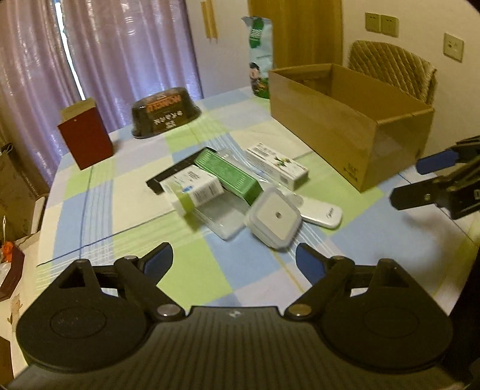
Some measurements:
Is the dark bowl-shaped package at pixel [159, 112] or the barcode box at pixel [290, 174] wider in reality?
dark bowl-shaped package
Which way, left or right, should the dark bowl-shaped package at pixel [159, 112] be dragged across the image to reach the barcode box at pixel [290, 174]?
right
Ignoring horizontal offset, is the barcode box at pixel [290, 174] down or up from the dark bowl-shaped package at pixel [159, 112] in the frame?
down
